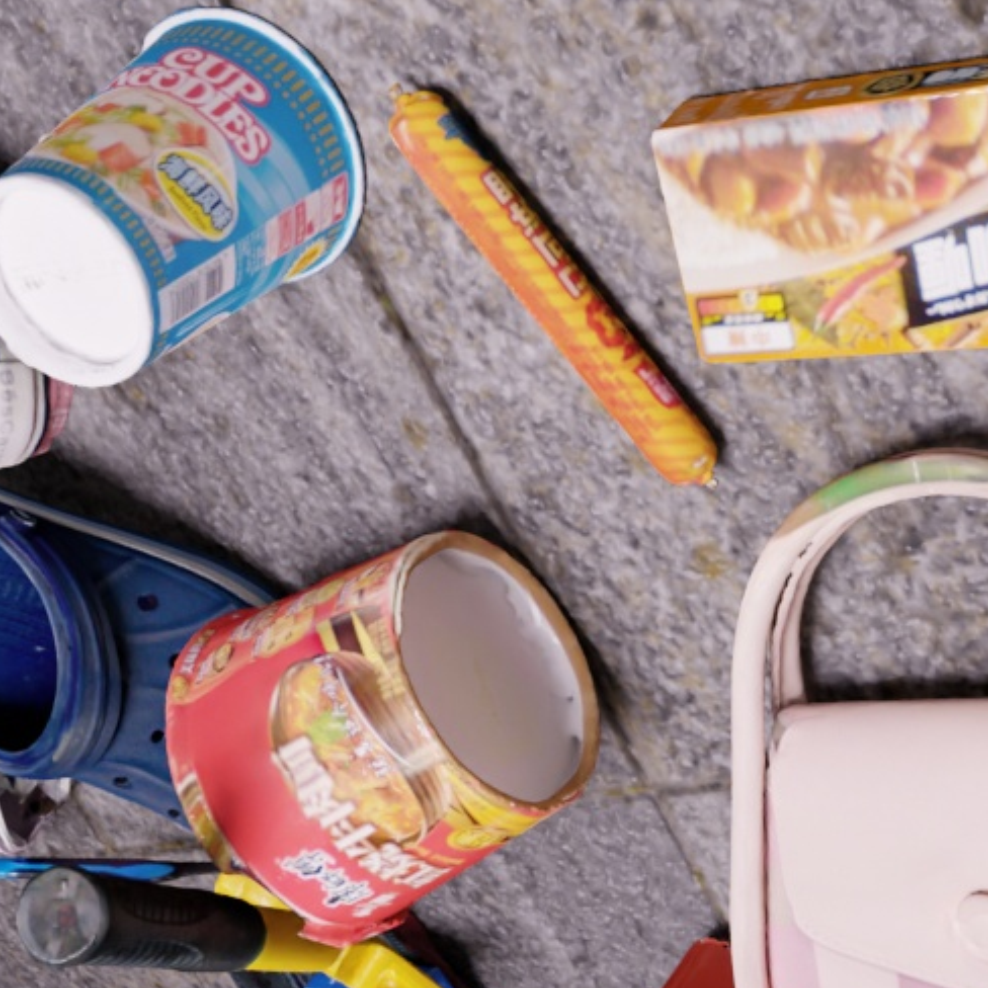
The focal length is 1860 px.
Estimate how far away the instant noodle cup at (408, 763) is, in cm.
68.5
